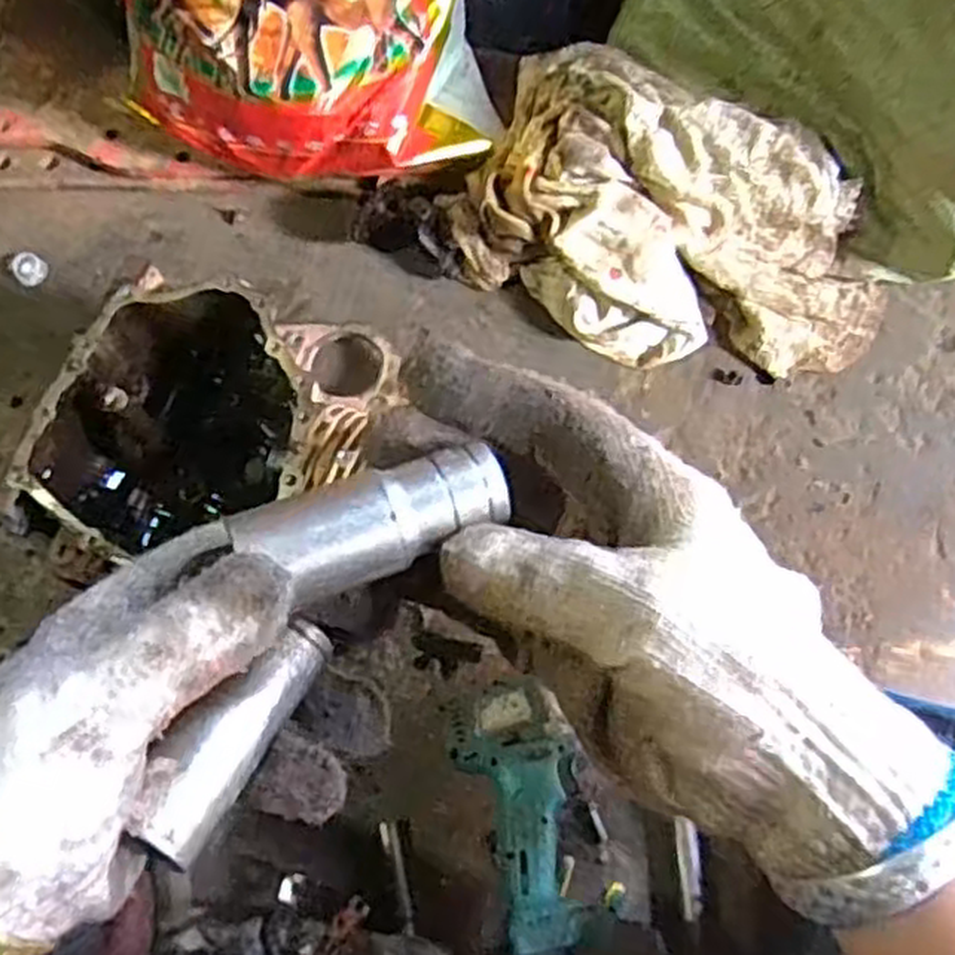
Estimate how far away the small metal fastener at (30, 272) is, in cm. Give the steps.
Opposite edges: (6, 269), (49, 269)
Physical span ≈ 4.2 cm
Span in the image = 49 − 6 = 43 px
Focal length ≈ 910 px
Depth = focal length × physical span ÷ span in the image = 910 × 4.2 ÷ 43 = 88.9 cm
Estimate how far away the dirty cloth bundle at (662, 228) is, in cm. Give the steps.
Opposite edges: (484, 160), (880, 324)
Physical span ≈ 37.3 cm
Span in the image = √((880 − 484)² + (324 − 160)²) = 429 px
Depth = focal length × physical span ÷ span in the image = 910 × 37.3 ÷ 429 = 79.1 cm
